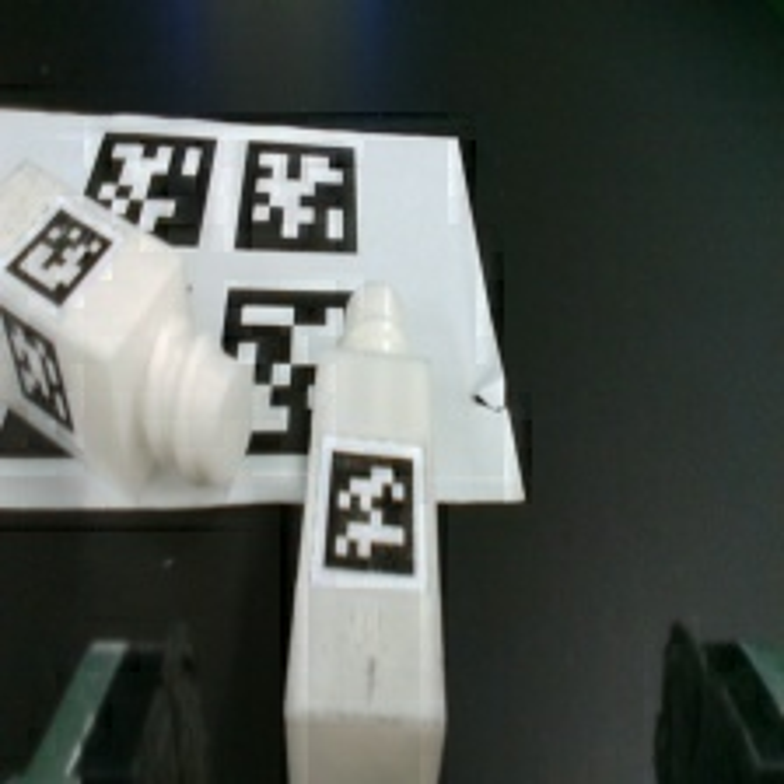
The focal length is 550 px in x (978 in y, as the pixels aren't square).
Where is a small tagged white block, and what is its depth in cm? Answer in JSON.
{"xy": [365, 701], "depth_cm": 10.5}
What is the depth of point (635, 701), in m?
0.145
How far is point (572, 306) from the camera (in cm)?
21.7
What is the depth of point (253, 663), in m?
0.141
